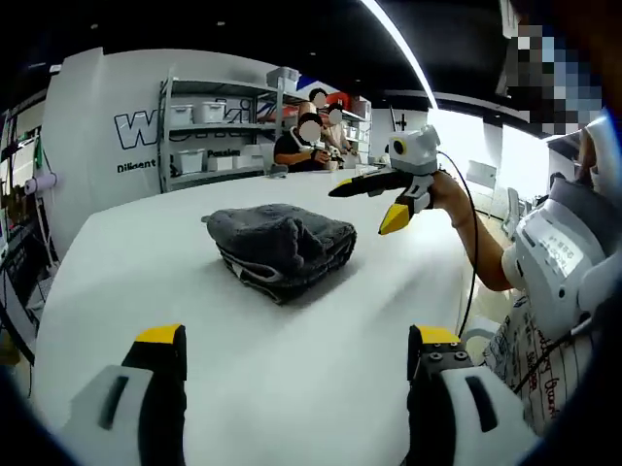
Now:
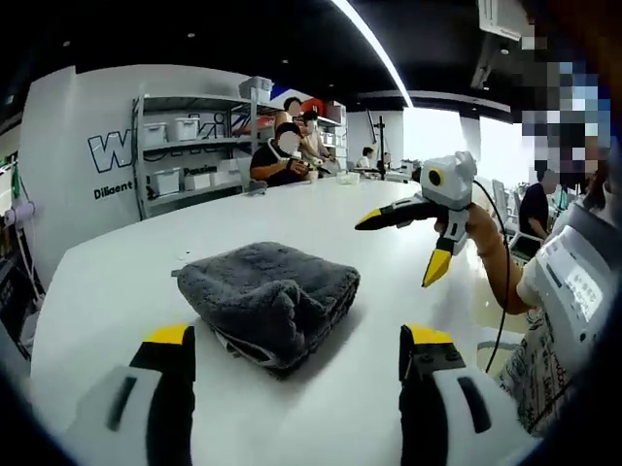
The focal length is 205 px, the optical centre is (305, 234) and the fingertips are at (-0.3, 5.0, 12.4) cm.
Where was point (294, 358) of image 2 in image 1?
[295, 280]
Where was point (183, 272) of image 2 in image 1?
[213, 216]
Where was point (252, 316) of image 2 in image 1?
[267, 236]
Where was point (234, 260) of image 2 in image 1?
[255, 213]
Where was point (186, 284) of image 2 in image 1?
[215, 223]
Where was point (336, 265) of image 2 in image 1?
[336, 221]
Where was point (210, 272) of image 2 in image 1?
[235, 217]
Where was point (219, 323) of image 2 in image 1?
[237, 250]
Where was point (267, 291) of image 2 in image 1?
[280, 218]
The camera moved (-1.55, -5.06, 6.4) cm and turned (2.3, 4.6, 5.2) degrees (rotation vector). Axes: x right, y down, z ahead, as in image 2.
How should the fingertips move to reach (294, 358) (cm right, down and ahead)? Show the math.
Match in image 1: (295, 280)
Lens distortion: too large to triangulate
Depth ≈ 16.3 cm
Right of the camera ≈ -0.9 cm
Down from the camera ≈ 11.4 cm
Offset = (right, down, depth) - fingertips = (-0.9, 11.4, 16.3) - (-0.3, 5.0, 12.4) = (-0.6, 6.4, 3.9) cm
Between the fingers? no
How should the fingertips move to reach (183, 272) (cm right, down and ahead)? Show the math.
Match in image 1: (213, 216)
Lens distortion: too large to triangulate
Depth ≈ 21.2 cm
Right of the camera ≈ -14.7 cm
Down from the camera ≈ 4.6 cm
Offset = (right, down, depth) - fingertips = (-14.7, 4.6, 21.2) - (-0.3, 5.0, 12.4) = (-14.4, -0.4, 8.8) cm
Between the fingers? no
